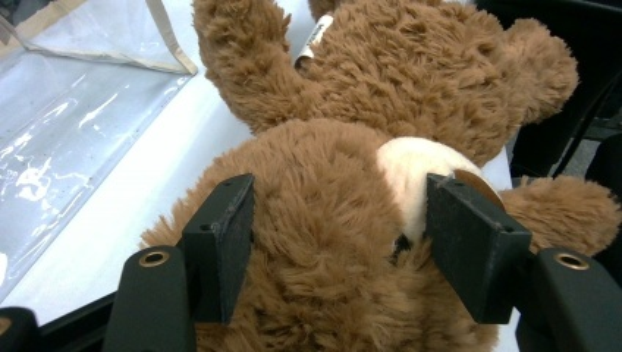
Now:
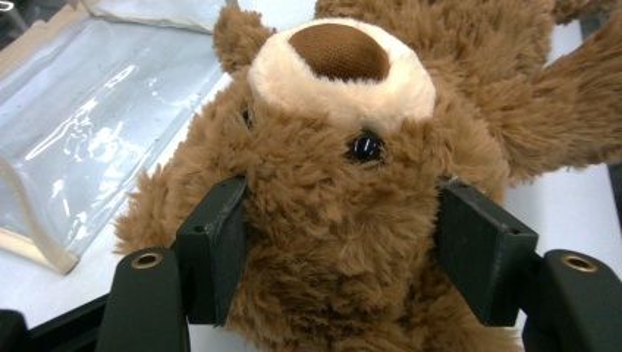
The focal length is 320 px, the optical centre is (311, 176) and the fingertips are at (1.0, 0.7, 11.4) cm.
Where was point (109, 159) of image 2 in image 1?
[37, 199]
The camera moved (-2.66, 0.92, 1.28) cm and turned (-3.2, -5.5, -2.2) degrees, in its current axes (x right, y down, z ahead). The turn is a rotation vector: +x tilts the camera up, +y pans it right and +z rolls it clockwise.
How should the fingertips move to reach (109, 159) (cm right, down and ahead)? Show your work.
Match in image 1: (37, 199)
Lens distortion: small
With the camera's turn undone = (37, 199) rotated by (3.2, 5.5, 2.2) degrees = (86, 171)
Parallax in x = 86 - 109 = -23 px
Pixels from centre = 86 - 311 = -225 px
Depth = (focal length * move right - pixels from centre * move ahead) / parallax = (320 * (-2.66) - (-225) * 1.28) / (-23) = (-851.2 - (-288)) / (-23) = -563.2 / (-23) = 24.5 cm
Right of the camera = (x - centre x) * depth / focal length = (109 - 311) * 24.5 / 320 = -15.5 cm
Down from the camera = (y - centre y) * depth / focal length = (159 - 176) * 24.5 / 320 = -1.3 cm
From the fingertips = (right, down, depth) - fingertips = (-15.5, -1.3, 24.5) - (1.0, 0.7, 11.4) = (-16.5, -2.0, 13.1) cm
Is that point where the fingertips would close? no
